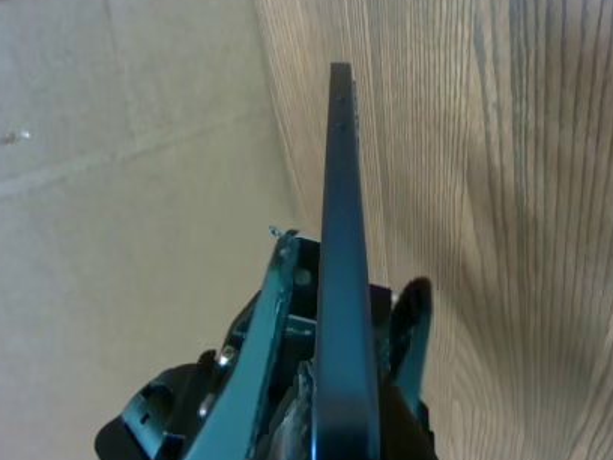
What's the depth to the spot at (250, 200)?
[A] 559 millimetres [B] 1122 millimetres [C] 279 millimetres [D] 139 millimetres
[A] 559 millimetres
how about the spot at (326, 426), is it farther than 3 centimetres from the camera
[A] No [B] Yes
[B] Yes
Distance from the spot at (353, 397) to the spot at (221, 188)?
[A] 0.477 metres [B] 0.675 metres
[A] 0.477 metres
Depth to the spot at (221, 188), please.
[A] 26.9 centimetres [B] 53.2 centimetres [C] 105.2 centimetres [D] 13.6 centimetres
[B] 53.2 centimetres
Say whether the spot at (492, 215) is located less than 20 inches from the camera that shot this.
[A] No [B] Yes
[B] Yes
